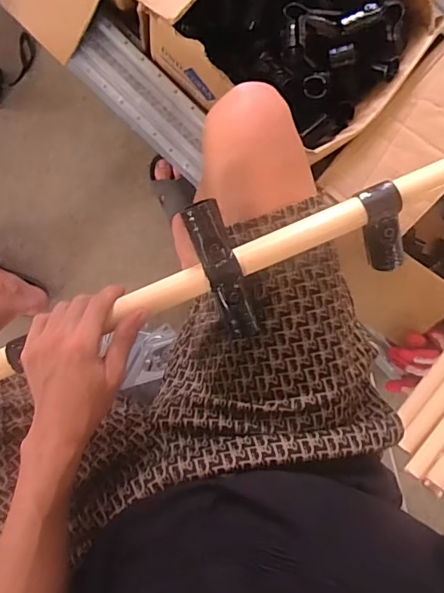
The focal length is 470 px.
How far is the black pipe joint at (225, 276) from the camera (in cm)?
44.3
